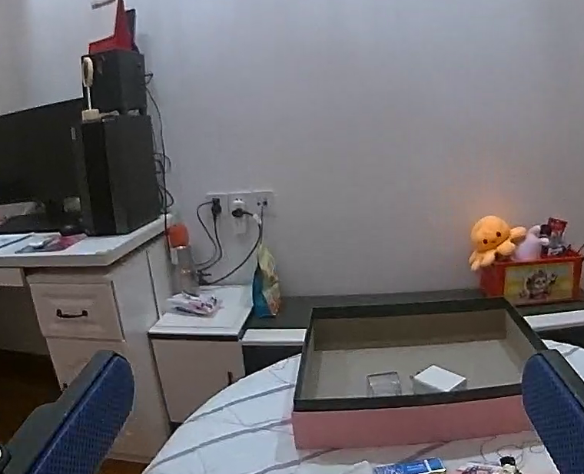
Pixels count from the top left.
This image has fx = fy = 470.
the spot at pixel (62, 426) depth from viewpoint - 8 cm
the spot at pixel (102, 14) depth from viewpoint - 132 cm
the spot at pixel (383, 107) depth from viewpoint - 149 cm
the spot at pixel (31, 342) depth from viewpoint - 197 cm
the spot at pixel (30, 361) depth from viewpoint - 201 cm
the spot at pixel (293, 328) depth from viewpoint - 141 cm
